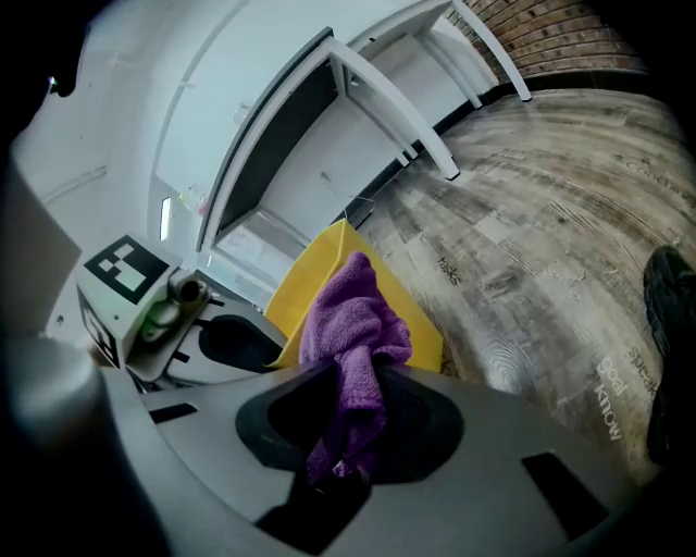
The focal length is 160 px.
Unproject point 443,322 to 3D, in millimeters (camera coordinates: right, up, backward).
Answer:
(193, -90, -318)

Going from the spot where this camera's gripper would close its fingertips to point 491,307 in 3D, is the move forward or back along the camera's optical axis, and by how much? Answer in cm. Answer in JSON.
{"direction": "forward", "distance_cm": 14.7}

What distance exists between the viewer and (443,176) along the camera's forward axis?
2.069 ft

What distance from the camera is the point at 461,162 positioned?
570 millimetres

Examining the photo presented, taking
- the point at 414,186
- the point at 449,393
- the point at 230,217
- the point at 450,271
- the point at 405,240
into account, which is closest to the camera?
the point at 449,393

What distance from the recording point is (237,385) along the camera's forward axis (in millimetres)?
49

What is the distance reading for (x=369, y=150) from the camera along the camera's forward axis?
3.468ft

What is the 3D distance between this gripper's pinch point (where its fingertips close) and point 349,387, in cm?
2.5

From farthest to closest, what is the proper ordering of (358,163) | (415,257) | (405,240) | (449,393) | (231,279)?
(231,279) → (358,163) → (405,240) → (415,257) → (449,393)

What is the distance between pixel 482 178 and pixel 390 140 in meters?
0.919

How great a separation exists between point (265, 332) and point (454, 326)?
1.077 feet

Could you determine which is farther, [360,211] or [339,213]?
[339,213]

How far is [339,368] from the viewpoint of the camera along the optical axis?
9.6cm

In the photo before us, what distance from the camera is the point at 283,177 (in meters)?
1.159

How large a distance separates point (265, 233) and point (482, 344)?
1493mm

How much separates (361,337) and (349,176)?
4.571 feet

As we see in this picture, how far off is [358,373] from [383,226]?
2.623 ft

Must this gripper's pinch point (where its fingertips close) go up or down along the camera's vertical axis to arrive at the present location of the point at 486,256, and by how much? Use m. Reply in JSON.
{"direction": "up", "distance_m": 0.108}

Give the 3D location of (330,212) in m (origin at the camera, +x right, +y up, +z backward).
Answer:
(-0.198, 0.603, -1.389)

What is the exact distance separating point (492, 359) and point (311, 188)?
1.483 m

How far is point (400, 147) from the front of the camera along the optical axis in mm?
1026

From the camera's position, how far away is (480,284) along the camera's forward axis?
0.962 feet

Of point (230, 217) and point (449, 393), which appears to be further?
point (230, 217)

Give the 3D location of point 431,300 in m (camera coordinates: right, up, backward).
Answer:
(0.190, -0.049, -0.372)

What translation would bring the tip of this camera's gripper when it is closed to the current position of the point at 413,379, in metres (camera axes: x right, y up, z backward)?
(0.035, 0.007, 0.040)

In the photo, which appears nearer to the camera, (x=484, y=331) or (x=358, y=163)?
(x=484, y=331)

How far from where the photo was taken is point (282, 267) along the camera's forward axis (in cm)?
137.2
